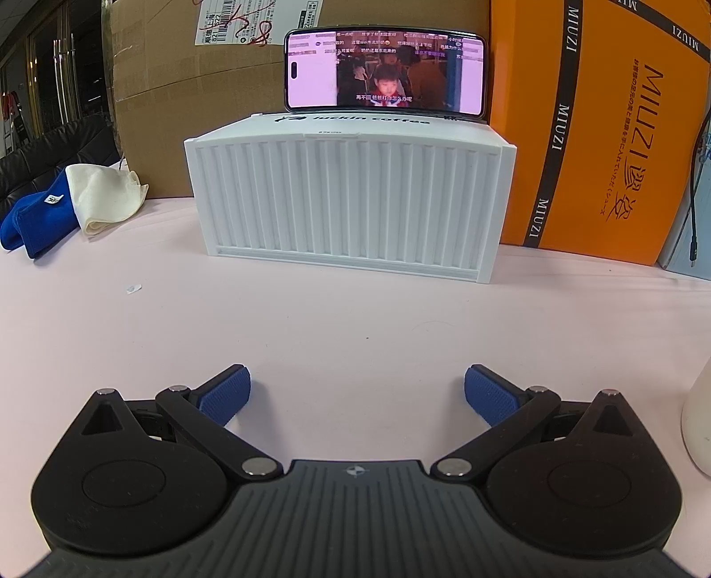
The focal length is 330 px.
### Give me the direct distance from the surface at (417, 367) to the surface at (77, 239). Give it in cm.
Approximately 41 centimeters.

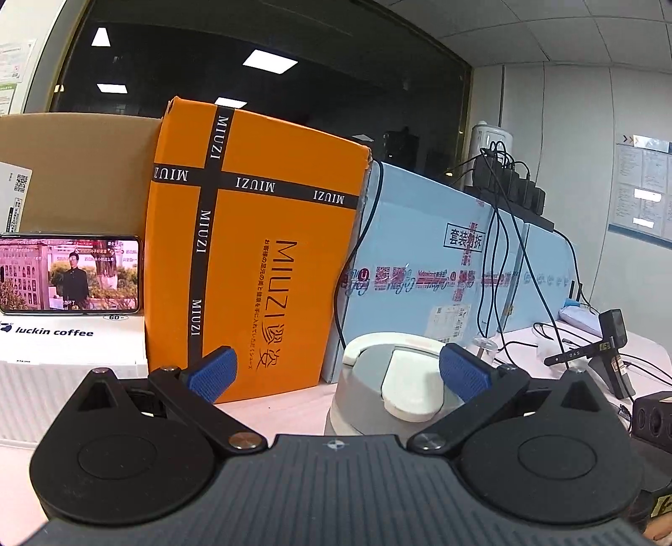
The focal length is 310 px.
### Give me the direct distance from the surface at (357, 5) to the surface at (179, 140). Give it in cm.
Approximately 271 centimeters.

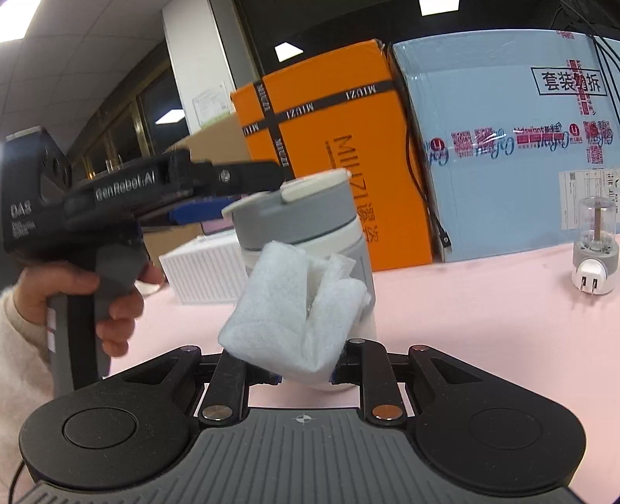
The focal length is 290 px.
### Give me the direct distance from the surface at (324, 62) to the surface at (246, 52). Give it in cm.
Approximately 206 centimeters.

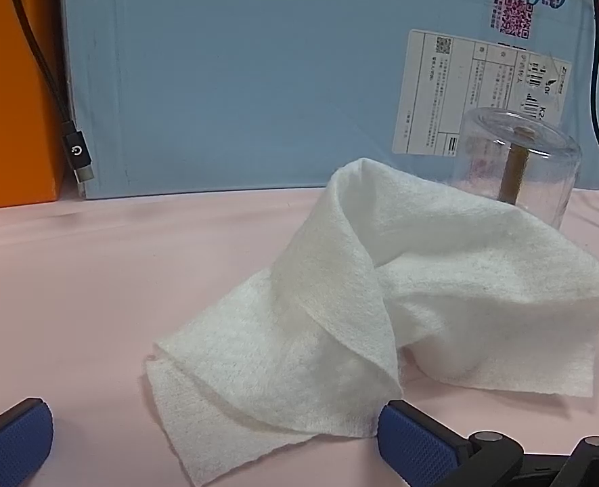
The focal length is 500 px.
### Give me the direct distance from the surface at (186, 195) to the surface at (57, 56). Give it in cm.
Approximately 10 centimeters.

